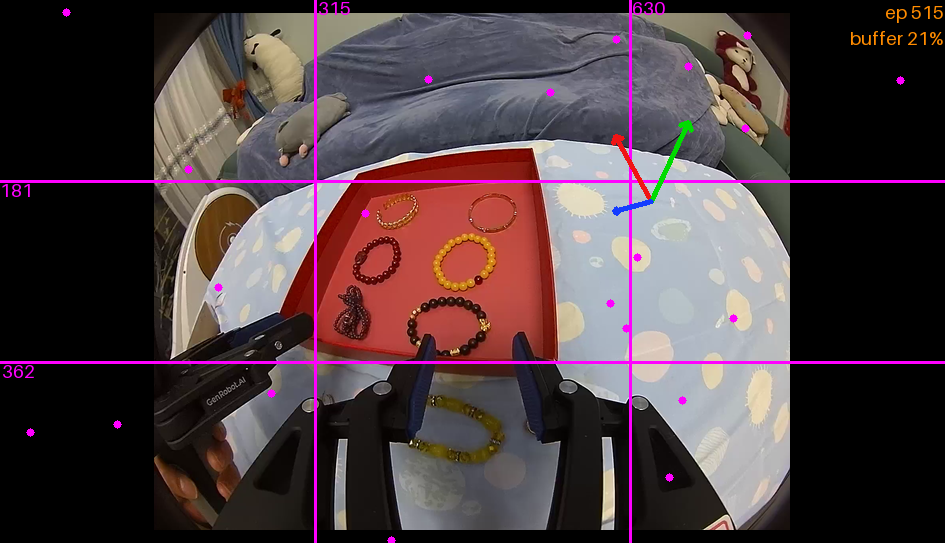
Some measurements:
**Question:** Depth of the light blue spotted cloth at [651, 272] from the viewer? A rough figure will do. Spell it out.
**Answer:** twenty centimetres

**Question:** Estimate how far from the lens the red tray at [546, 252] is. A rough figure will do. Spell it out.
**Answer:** eighteen centimetres

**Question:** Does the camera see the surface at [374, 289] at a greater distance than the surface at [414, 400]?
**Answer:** yes

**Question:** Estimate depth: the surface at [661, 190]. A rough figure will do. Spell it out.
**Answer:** twenty-six centimetres

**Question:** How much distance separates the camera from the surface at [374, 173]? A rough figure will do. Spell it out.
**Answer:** thirty centimetres

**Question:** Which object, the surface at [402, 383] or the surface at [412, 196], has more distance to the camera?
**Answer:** the surface at [412, 196]

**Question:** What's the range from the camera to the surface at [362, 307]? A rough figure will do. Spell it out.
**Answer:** twenty-two centimetres

